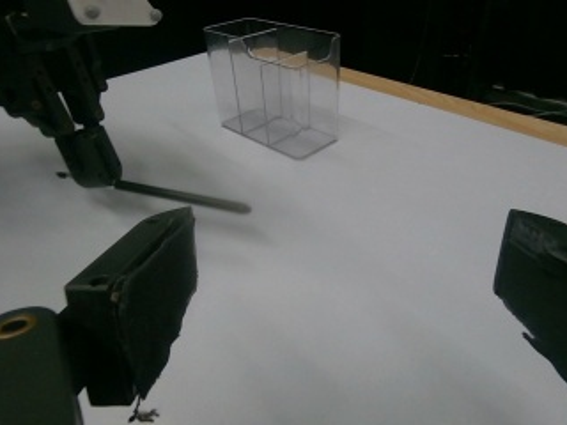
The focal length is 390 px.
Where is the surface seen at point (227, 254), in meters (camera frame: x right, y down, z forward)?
(-0.038, 0.029, 0.268)

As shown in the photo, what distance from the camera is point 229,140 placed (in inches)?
15.85

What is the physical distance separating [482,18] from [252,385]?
1.65 m

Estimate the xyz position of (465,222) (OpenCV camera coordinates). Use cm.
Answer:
(13.4, 0.7, 27.5)

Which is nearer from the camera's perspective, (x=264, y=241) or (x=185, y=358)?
(x=185, y=358)

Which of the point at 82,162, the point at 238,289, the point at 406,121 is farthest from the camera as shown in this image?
the point at 406,121

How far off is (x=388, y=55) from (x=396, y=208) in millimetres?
1549

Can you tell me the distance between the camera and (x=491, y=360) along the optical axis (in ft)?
0.62

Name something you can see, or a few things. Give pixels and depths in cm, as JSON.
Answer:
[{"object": "rod", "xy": [185, 195], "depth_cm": 32.0}]

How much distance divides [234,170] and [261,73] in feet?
0.29

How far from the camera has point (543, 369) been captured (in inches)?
7.21

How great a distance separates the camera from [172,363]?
0.20 meters

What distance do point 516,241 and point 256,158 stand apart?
30.4 cm

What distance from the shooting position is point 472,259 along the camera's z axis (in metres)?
0.24

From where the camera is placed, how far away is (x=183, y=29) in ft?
3.97

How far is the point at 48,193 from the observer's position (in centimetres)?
34.5

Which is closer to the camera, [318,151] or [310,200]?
[310,200]

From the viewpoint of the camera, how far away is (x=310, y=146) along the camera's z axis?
0.36m
